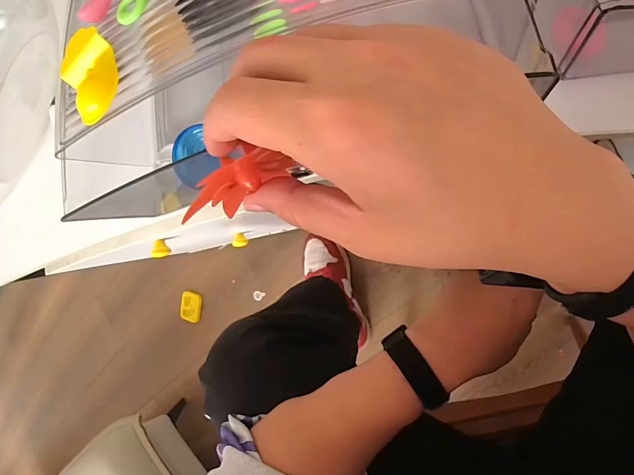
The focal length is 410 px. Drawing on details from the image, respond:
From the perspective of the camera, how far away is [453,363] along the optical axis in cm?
30.0

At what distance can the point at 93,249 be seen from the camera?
0.620 m

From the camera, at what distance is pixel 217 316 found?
3.796 feet

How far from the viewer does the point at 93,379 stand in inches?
53.98

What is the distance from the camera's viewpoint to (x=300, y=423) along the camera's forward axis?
318 mm

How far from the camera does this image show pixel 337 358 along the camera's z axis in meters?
0.575

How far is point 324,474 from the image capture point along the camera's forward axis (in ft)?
1.004

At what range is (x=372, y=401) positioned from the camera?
0.300m
